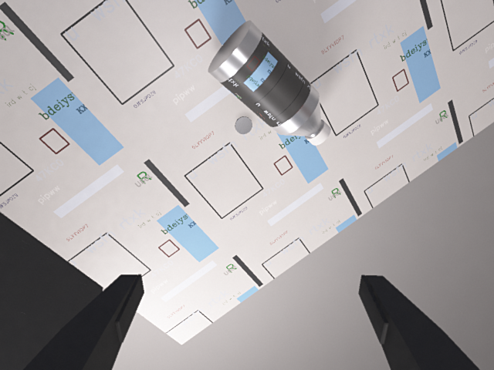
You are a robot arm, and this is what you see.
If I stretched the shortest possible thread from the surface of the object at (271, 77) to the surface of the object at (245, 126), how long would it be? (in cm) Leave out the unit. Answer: 1.9
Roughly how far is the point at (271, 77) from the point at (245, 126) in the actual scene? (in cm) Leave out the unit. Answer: 9.2
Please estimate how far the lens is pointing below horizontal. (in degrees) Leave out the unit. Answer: 61
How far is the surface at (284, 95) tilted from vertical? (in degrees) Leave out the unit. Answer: 90
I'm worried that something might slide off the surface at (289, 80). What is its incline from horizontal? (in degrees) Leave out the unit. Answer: 27
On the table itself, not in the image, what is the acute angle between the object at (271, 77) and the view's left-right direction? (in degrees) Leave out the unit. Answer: 42
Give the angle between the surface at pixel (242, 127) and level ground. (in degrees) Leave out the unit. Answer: 0
